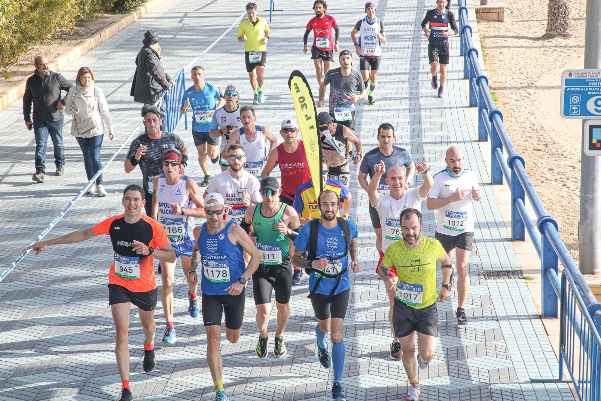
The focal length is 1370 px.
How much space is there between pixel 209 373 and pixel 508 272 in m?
4.52

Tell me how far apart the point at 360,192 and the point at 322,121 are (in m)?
3.13

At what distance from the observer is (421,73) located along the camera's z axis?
33375mm

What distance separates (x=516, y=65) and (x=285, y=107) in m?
14.0

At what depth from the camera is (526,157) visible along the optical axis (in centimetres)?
2705

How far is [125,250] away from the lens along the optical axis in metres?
12.3

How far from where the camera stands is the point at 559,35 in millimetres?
45937

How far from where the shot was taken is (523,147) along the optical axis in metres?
28.0

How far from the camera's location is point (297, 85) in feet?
46.0

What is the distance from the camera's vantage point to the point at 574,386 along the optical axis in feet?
37.4

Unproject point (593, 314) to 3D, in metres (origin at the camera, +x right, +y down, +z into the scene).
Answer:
(1.99, 0.77, 9.27)

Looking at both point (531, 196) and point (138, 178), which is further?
point (138, 178)

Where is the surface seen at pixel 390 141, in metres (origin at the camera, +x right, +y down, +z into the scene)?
(1.02, -0.66, 15.44)

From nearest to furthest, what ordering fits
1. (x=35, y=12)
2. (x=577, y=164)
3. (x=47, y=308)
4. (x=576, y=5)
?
(x=47, y=308)
(x=577, y=164)
(x=35, y=12)
(x=576, y=5)

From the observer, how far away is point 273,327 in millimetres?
14141

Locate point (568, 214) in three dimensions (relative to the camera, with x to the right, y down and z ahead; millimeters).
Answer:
(4360, 230, 22234)

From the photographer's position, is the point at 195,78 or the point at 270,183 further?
the point at 195,78

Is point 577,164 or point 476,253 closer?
point 476,253

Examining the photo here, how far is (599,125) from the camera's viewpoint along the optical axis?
13445 millimetres

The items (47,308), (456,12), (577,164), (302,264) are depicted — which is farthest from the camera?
(456,12)

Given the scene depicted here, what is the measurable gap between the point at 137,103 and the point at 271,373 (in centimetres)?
1773

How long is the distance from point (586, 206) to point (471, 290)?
1.86 m

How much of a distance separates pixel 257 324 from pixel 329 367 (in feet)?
2.74
